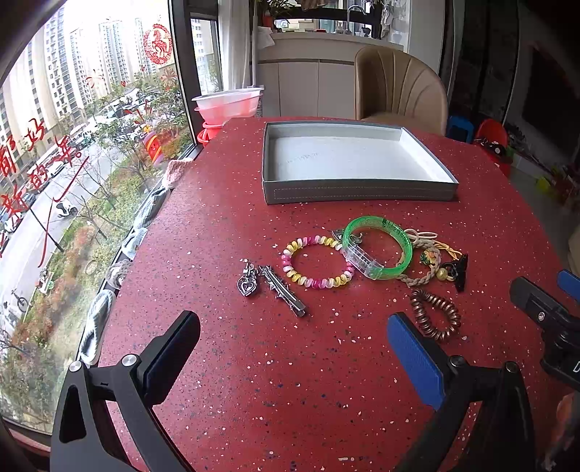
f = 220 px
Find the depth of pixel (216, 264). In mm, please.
225
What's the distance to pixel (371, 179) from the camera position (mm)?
253
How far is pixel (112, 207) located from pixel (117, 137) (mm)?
292
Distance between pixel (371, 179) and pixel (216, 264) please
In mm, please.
204
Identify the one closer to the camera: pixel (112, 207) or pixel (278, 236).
pixel (278, 236)
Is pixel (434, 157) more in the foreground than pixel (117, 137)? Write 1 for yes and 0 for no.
1
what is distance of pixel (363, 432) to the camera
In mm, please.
123
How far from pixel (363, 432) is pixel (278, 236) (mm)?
212
